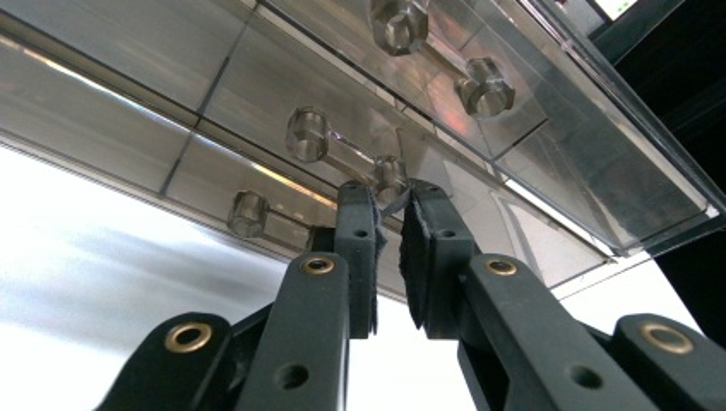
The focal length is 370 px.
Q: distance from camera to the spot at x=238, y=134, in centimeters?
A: roughly 9.5 centimeters
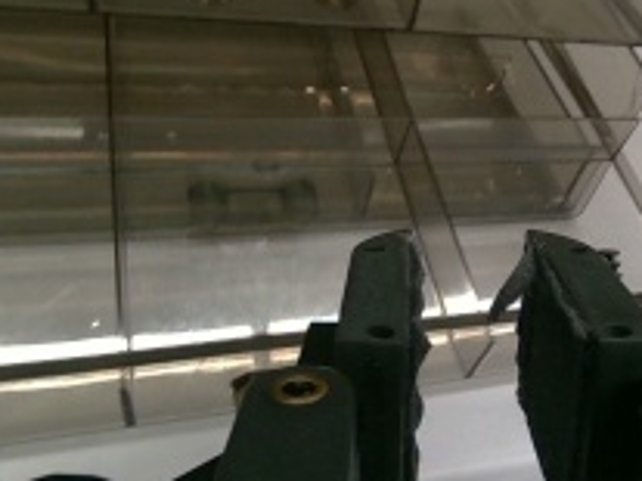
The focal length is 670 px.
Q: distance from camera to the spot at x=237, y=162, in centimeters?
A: roughly 18.6 centimeters
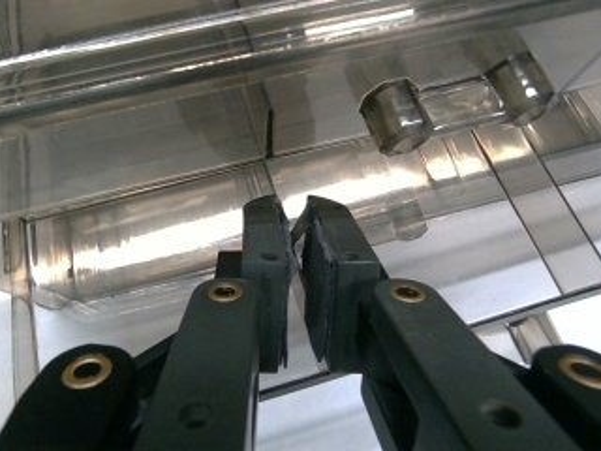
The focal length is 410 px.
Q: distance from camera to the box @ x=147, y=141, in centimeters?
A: roughly 7.3 centimeters
